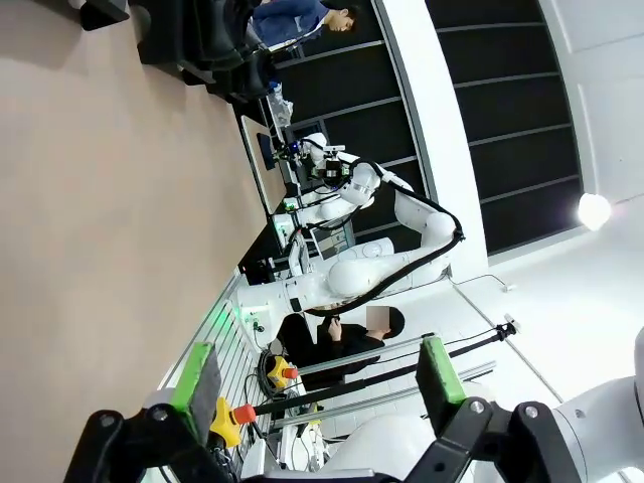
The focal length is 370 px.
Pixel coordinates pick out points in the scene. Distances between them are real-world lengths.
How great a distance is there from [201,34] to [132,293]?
416mm

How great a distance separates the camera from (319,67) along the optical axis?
4.589m

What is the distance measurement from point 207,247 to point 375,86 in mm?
4677

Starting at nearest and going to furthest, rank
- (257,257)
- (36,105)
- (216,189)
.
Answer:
(36,105), (216,189), (257,257)

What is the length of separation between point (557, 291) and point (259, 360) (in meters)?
3.854

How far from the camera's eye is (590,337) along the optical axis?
8.915ft

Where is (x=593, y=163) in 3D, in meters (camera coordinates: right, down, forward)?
(3.822, -1.176, 4.031)

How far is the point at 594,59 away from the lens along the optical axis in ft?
10.683

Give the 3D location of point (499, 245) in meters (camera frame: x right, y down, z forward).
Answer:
(2.542, -0.030, 4.791)

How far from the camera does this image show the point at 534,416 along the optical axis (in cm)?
8.8

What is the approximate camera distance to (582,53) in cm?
343.7

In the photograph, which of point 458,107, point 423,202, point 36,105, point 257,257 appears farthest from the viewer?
point 458,107

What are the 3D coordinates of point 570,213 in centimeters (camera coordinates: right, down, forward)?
(373.5, -50.0, 458.6)

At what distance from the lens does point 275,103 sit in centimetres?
426.4

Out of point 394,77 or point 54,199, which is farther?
point 394,77

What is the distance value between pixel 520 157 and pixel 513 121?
0.513m

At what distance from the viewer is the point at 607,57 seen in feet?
9.879

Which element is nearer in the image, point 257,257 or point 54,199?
point 54,199

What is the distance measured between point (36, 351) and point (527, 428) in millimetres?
276

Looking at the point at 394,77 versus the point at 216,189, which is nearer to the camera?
the point at 216,189

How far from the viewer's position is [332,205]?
2145 millimetres

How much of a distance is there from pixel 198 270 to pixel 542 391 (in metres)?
3.003

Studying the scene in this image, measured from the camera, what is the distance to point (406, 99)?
4.582m
